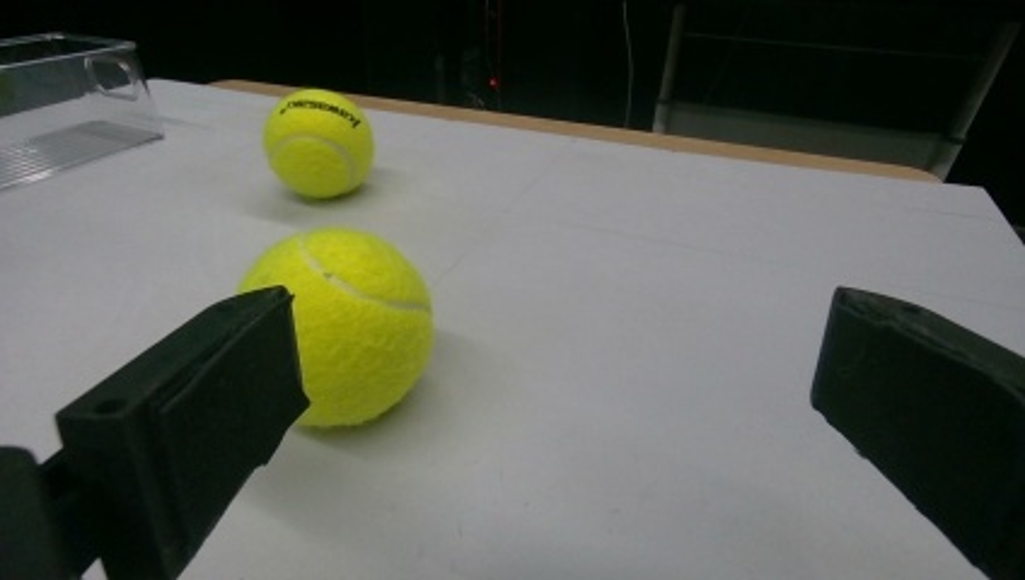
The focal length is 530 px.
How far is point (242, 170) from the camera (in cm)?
38.1
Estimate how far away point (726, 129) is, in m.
1.537
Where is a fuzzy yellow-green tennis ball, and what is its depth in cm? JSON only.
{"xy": [354, 283], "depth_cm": 15.7}
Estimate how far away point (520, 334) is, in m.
0.230
